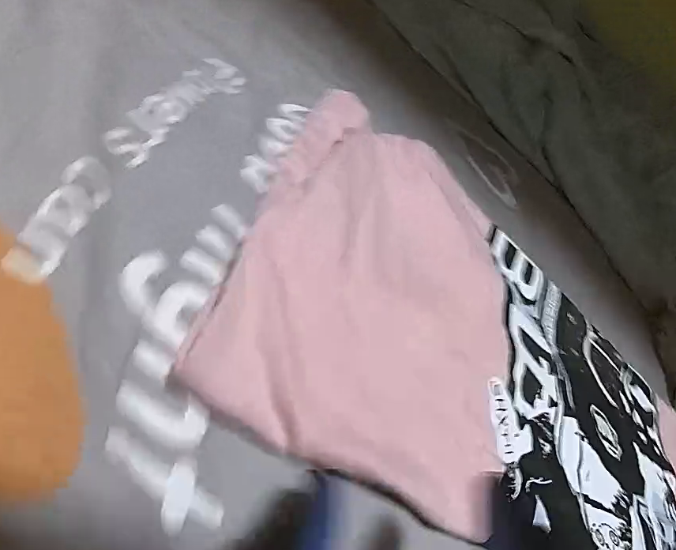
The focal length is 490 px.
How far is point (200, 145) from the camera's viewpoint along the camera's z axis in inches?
6.71

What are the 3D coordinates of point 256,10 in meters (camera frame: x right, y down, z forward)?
(-0.060, -0.182, 0.295)

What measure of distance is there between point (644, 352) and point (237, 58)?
1.727 feet

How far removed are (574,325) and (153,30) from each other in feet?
1.042

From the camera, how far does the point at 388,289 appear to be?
19.1cm

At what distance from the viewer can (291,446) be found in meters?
0.130

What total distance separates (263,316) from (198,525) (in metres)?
0.065

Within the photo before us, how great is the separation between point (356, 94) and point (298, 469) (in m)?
0.257

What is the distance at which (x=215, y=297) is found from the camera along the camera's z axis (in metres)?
0.138

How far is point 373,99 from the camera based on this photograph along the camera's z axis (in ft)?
1.092

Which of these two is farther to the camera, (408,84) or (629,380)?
(408,84)

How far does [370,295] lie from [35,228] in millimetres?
119

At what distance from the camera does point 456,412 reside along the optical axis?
178mm

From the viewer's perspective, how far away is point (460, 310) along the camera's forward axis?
0.708ft

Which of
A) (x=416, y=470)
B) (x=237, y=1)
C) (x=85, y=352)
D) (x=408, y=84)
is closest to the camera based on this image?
(x=85, y=352)

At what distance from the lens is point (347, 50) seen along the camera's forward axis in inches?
14.39

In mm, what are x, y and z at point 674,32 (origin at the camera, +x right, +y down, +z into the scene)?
(768, -639, 864)

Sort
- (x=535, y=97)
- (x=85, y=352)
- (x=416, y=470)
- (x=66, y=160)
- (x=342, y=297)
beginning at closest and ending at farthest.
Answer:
(x=85, y=352), (x=66, y=160), (x=416, y=470), (x=342, y=297), (x=535, y=97)

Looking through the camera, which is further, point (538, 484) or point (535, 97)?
point (535, 97)

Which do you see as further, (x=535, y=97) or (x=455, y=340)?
(x=535, y=97)

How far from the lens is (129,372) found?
0.110m

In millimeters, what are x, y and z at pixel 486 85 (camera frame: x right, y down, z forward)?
(189, -260, 596)

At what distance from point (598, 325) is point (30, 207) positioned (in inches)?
16.98
